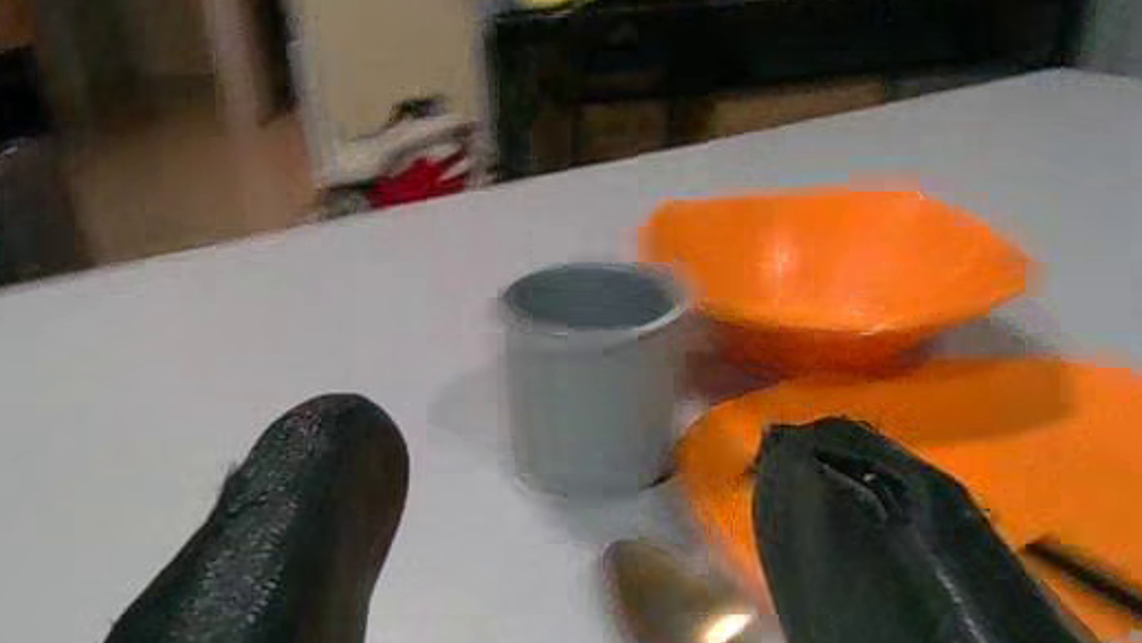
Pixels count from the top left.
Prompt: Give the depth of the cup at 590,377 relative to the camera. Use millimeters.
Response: 358 mm or so.

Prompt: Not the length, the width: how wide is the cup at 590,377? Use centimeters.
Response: Maybe 8.0 cm.

